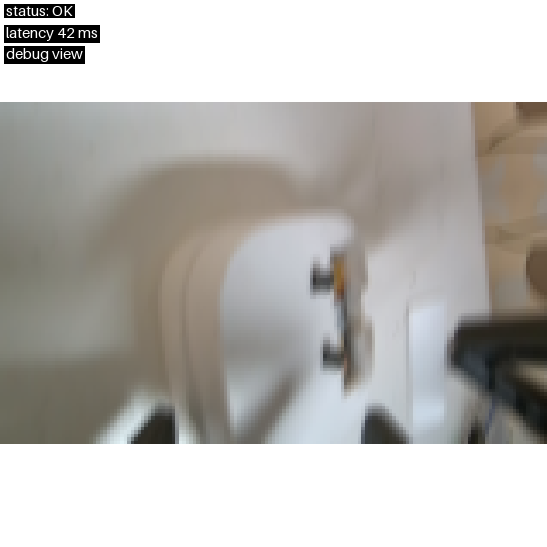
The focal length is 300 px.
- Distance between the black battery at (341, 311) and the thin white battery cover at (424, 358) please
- Approx. 203 millimeters
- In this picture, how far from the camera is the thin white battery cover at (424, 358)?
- Approx. 303 millimeters
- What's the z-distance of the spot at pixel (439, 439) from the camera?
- Approx. 339 millimeters
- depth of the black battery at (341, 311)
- Approx. 147 millimeters
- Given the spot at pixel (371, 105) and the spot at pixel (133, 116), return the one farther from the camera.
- The spot at pixel (371, 105)
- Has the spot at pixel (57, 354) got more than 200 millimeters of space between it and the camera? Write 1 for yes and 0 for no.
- 0
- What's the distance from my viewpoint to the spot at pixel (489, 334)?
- Approx. 140 millimeters
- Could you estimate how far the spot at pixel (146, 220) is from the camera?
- Approx. 103 millimeters
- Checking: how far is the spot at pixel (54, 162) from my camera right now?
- Approx. 83 millimeters
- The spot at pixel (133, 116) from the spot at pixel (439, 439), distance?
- Approx. 394 millimeters
